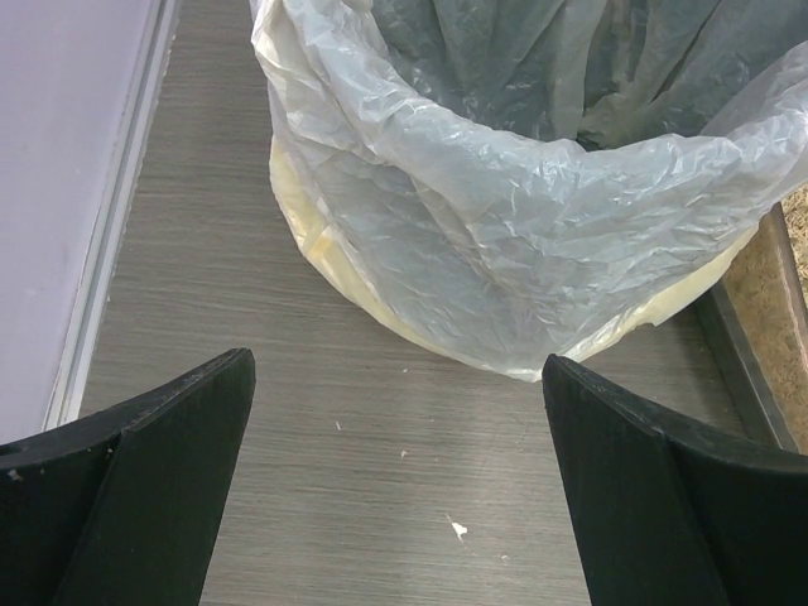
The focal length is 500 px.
[request] Camera distance of the crinkled white bag at x=506, y=249 in cm?
[reply] roughly 17 centimetres
[request] Compared with the jaws, is the crinkled white bag at x=506, y=249 on the left or the right?
[reply] right
